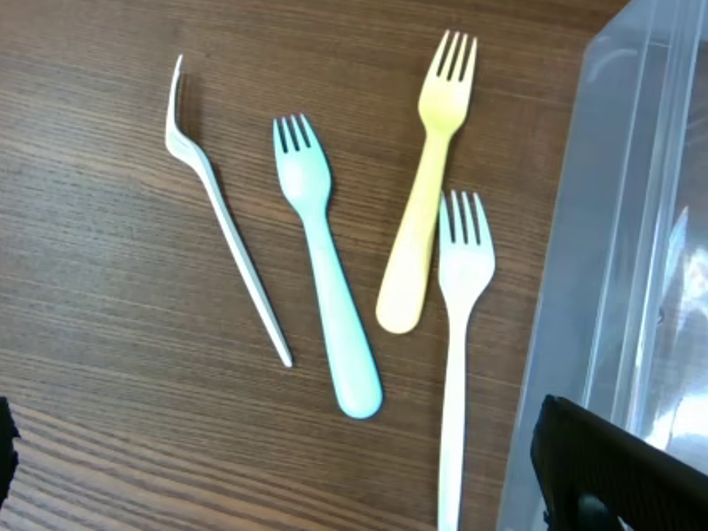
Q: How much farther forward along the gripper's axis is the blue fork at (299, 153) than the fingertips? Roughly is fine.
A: Roughly 8 inches
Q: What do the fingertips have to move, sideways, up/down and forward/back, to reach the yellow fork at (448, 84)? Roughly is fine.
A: Right: 4 inches; up: 1 inch; forward: 9 inches
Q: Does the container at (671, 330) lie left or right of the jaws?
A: Right
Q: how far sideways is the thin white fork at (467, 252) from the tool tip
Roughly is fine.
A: Right: 4 inches
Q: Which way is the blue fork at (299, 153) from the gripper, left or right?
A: Right
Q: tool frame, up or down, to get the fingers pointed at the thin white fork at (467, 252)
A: Down
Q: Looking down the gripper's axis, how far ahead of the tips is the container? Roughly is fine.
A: Roughly 6 inches
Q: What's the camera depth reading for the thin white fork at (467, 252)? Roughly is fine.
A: Roughly 10 inches
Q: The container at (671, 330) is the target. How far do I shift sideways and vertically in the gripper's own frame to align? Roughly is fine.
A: Right: 8 inches; down: 4 inches
